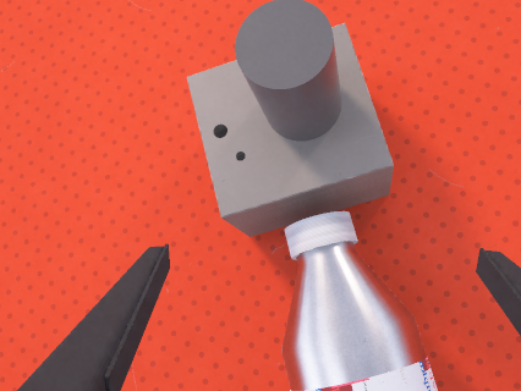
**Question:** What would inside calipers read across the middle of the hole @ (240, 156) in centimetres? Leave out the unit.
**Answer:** 0.4

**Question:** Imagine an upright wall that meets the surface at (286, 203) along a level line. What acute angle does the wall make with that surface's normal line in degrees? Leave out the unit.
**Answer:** 89

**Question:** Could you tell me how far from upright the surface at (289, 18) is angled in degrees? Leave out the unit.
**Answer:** 90

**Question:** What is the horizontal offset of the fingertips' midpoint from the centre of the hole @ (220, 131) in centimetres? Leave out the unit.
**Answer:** 8.2

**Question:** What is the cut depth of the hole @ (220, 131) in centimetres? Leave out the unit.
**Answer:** 0.7

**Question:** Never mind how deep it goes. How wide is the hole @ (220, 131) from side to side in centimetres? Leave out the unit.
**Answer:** 0.6

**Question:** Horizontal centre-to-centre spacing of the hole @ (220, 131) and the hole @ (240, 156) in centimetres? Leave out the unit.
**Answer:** 1.5

